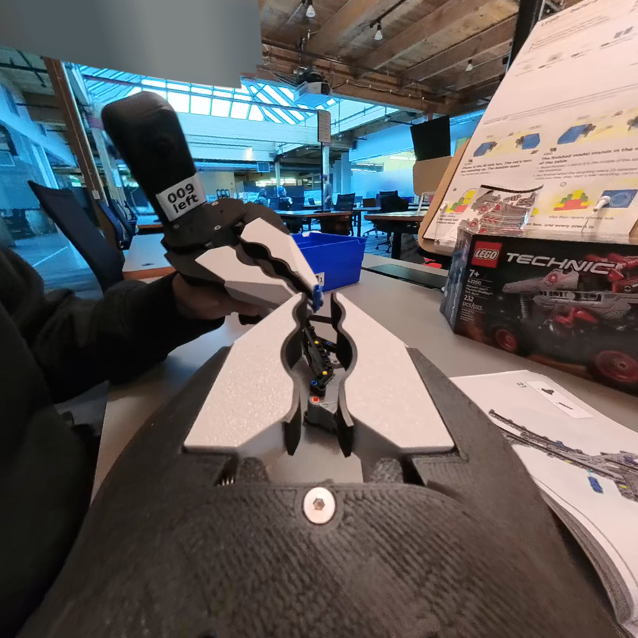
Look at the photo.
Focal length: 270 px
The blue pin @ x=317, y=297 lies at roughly 0.17 meters from the camera.
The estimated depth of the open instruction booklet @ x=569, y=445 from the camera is 0.20 meters.
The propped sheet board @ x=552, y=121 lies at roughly 0.41 meters from the camera.
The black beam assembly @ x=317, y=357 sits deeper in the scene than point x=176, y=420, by 0.20 meters.
